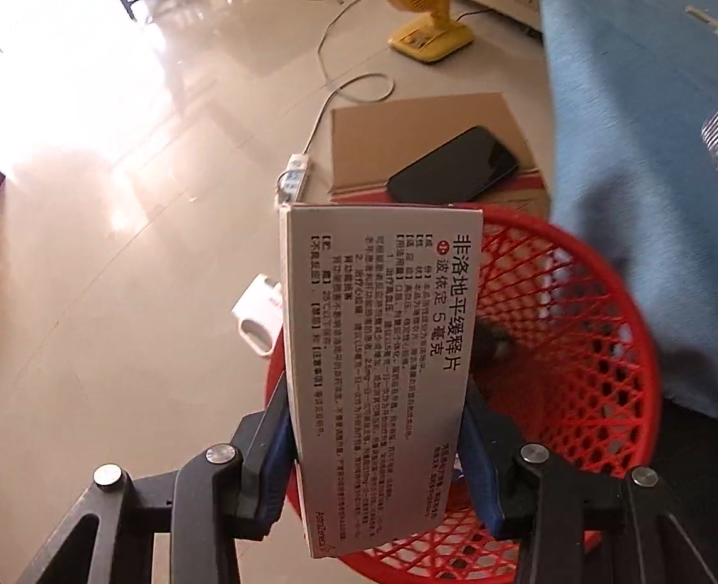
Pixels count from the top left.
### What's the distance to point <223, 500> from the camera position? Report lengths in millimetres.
Roughly 67 mm

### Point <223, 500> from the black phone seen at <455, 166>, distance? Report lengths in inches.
Roughly 14.9 in

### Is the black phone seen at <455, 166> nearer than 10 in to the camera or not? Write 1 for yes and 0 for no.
0

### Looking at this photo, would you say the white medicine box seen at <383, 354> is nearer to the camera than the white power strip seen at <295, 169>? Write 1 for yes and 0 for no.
1

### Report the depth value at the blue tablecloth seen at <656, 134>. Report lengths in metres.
Roughly 0.177 m

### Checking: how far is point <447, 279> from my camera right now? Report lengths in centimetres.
Roughly 8.4 cm

